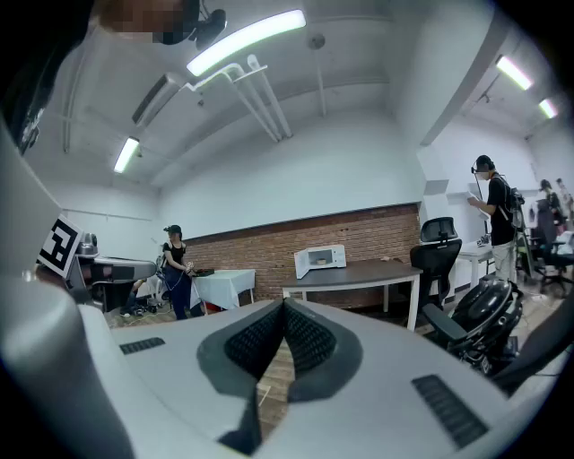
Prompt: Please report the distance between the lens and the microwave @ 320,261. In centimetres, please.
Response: 155.9

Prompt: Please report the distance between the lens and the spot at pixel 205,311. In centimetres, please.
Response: 173.9

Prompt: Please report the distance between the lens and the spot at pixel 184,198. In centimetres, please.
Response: 254.0

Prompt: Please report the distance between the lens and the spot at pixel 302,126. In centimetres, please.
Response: 179.4

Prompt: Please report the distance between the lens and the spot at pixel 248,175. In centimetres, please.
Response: 202.5

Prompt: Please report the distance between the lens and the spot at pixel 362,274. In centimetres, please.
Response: 104.0

